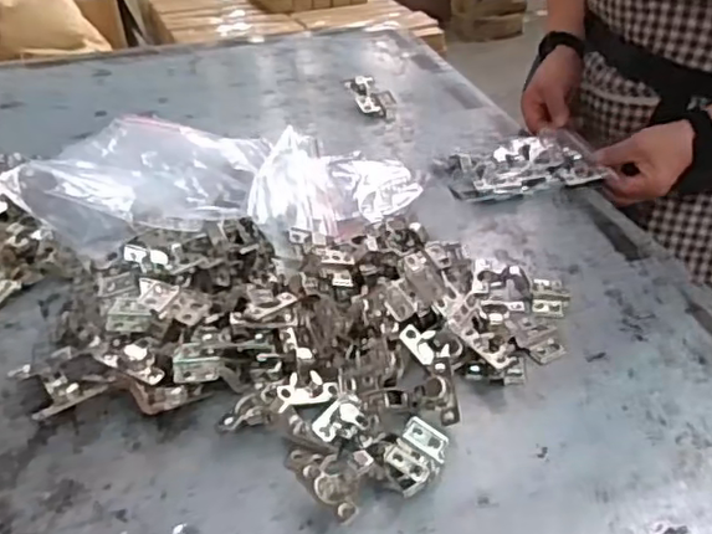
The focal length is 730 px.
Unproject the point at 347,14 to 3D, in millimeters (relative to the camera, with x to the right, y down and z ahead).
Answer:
(-31, -927, 2669)

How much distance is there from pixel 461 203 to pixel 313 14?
2.064m

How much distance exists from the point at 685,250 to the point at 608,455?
48.5 centimetres

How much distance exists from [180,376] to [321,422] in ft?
0.370

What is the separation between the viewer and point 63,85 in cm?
109.9

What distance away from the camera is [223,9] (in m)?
2.790

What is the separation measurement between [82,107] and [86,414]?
608 millimetres

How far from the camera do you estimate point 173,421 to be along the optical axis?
55.0 cm

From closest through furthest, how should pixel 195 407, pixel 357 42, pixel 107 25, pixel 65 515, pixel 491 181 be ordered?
pixel 65 515 → pixel 195 407 → pixel 491 181 → pixel 357 42 → pixel 107 25

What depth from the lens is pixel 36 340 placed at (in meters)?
0.635

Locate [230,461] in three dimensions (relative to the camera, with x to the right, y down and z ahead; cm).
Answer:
(-8.7, 13.5, 51.6)

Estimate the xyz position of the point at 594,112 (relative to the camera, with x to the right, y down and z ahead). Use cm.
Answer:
(29.7, -19.2, 88.9)

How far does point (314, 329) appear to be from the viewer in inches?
22.92

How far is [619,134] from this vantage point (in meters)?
0.877

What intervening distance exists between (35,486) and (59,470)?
0.057 feet

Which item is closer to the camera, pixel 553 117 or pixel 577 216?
pixel 577 216

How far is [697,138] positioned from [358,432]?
1.707 ft

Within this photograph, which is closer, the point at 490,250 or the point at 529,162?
the point at 490,250

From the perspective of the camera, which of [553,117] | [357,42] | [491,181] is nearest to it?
[491,181]

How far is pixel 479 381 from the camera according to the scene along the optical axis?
1.825 feet

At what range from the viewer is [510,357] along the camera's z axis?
577 millimetres

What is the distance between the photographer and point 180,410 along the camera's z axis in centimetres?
55.7

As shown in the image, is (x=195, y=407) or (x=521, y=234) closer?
(x=195, y=407)
